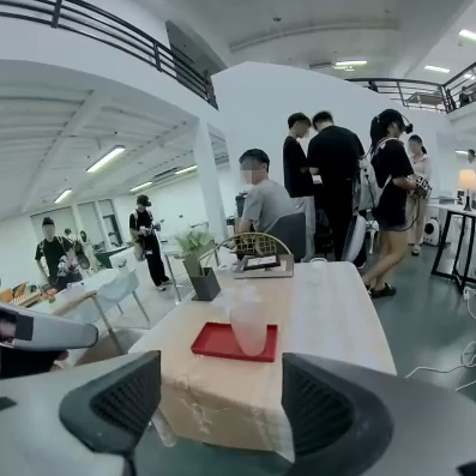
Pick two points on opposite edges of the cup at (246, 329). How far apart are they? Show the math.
Actual span ≈ 6.7 cm
Endpoints: (234, 333), (265, 324)
Span in pixels = √((265 − 234)² + (333 − 324)²) = 32 px
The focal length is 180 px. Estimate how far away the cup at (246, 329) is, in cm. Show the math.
Depth = focal length × actual span ÷ span in pixels = 180 × 6.7 ÷ 32 = 37.7 cm
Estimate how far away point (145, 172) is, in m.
4.773
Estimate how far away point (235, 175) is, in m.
3.338
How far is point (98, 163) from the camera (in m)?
2.684
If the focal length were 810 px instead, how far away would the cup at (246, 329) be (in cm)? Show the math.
Depth = focal length × actual span ÷ span in pixels = 810 × 6.7 ÷ 32 = 169.6 cm
